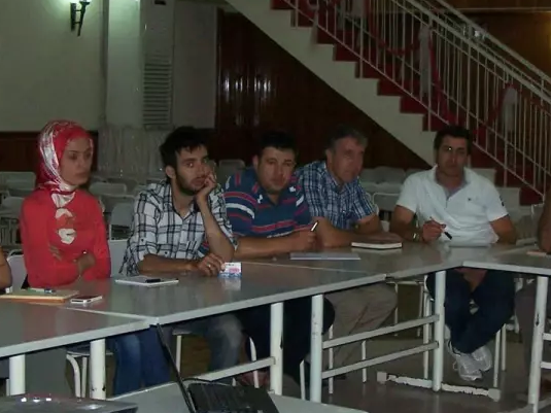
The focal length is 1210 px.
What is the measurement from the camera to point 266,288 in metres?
4.45

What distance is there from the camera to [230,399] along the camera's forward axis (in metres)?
2.64

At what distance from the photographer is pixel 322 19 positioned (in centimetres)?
1183

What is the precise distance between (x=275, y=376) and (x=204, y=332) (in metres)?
0.41

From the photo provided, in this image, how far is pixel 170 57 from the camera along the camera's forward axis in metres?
12.3

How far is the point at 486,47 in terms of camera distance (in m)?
11.5

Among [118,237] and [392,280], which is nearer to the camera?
[392,280]

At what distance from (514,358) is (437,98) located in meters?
4.99

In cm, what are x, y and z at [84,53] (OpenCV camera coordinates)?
(-179, -145, 1166)

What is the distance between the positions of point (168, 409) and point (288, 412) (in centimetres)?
26

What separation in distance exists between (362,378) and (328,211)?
2.83 feet

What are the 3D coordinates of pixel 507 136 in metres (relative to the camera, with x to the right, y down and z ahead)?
(2.11, -0.64, 10.92)

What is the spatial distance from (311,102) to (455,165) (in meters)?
7.90

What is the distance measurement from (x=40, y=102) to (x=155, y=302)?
7.35 metres

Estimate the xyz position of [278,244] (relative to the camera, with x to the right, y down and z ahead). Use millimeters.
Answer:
(15, 166, 5293)

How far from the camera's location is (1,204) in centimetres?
784

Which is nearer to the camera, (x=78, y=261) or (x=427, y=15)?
(x=78, y=261)

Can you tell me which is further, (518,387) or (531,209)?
(531,209)

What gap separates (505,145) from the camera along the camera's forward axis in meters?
10.8

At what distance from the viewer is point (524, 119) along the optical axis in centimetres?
1099

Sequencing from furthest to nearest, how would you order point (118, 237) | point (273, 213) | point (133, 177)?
point (133, 177) > point (118, 237) > point (273, 213)

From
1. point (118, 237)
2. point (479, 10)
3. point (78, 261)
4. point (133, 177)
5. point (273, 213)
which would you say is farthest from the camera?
point (479, 10)

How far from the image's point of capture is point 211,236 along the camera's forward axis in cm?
486
